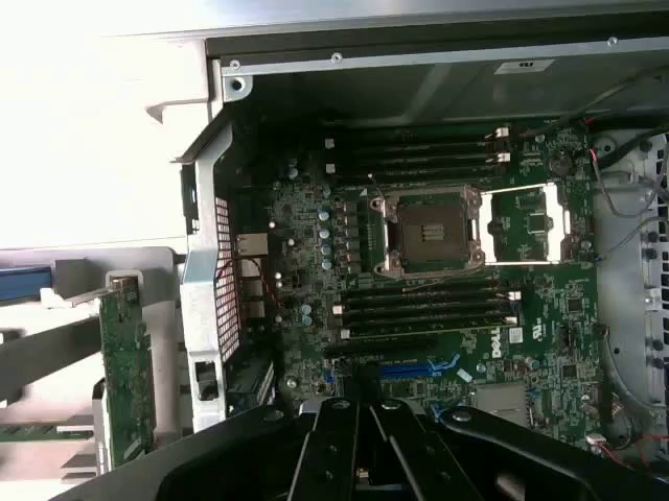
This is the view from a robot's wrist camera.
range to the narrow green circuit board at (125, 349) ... 31.2 centimetres.
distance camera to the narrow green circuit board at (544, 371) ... 35.9 centimetres.
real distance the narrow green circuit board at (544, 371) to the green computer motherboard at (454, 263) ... 12.5 centimetres.
